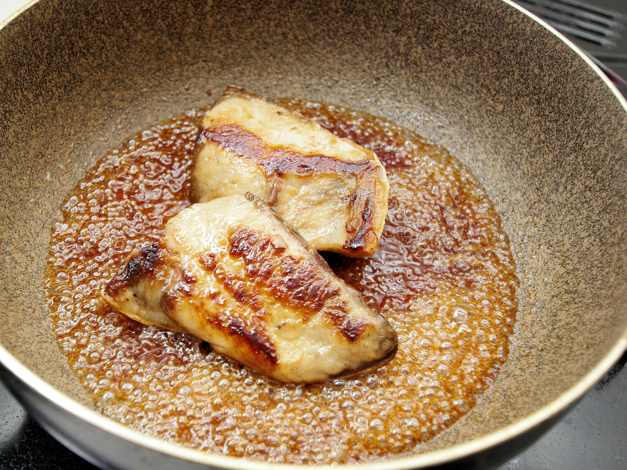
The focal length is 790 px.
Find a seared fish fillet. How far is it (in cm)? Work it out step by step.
Position in the image: (251, 293)
Opposite edges: (141, 250), (394, 349)
Span in pixels = sqrt((394 - 141)^2 + (349 - 250)^2) = 272 px
True span: about 10.3 cm
Depth = focal length * true span / span in pixels = 790 * 10.3 / 272 = 29.9 cm
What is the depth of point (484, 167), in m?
0.392
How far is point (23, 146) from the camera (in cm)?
35.0
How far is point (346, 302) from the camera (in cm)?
29.9
